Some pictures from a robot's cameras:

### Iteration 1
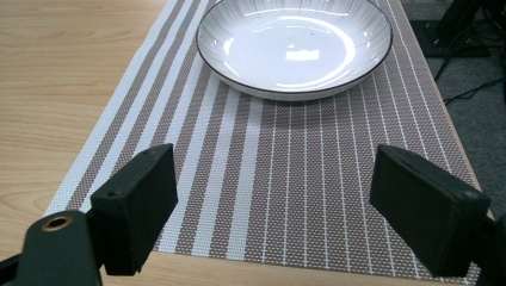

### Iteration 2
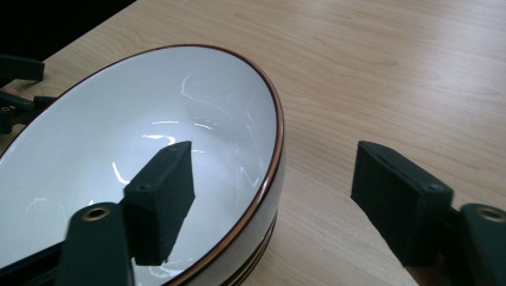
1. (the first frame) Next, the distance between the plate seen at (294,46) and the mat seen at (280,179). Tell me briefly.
Roughly 15.4 cm in a straight line.
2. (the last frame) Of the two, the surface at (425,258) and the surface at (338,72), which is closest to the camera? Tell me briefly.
The surface at (425,258), by the look of it.
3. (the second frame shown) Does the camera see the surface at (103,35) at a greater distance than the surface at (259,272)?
yes
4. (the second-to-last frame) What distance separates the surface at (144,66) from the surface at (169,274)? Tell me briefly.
Estimated: 21.3 cm.
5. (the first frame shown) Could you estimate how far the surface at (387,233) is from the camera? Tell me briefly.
Around 16.3 cm.
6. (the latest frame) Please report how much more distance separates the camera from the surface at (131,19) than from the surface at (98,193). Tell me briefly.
My estimate is 18.6 cm.
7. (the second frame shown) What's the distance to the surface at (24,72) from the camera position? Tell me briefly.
It's about 28.7 cm away.
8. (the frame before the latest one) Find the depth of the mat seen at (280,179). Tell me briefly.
Depth: 19.1 cm.
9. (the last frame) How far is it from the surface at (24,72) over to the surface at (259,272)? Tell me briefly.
Close to 32.8 cm.
